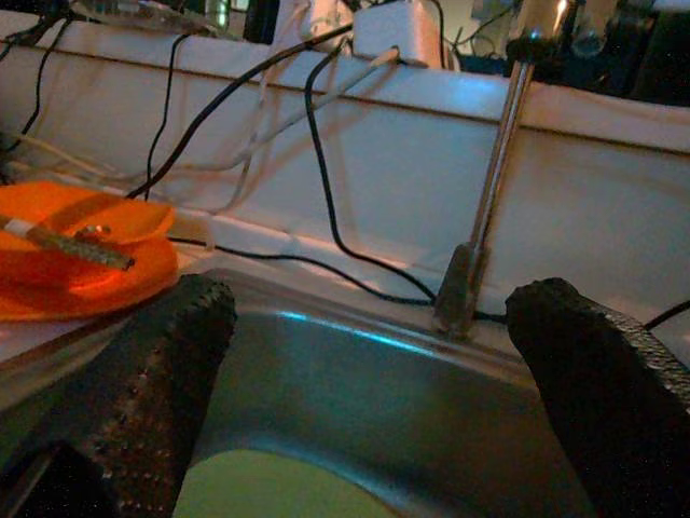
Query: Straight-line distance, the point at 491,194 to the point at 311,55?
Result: 22.1 centimetres
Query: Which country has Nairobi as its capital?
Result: Nairobi is the capital of Kenya.
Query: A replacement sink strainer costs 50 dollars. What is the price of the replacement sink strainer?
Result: 50 dollars
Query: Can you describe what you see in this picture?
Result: Two dark gripper fingers reach over a metal sink with a pale green round item in it, beside an orange dish, with several cables running along the white wall behind.
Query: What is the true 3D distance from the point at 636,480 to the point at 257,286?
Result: 39.3 centimetres
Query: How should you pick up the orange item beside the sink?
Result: Grip it gently by the rim and keep it level so that whatever is resting on it doesn't slide off.
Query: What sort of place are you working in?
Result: At a metal sink
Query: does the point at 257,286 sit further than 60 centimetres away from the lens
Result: No
